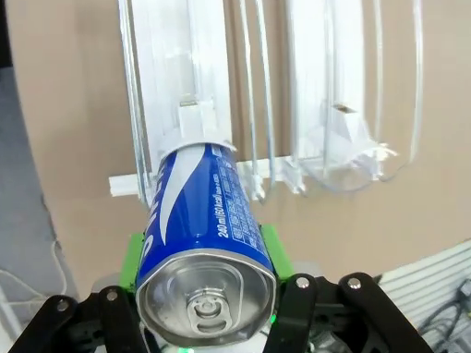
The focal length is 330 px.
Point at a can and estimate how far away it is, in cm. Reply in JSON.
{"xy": [205, 276], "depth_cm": 10.4}
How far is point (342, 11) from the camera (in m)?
0.233
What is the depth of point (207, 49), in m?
0.235
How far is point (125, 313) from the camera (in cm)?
9.2
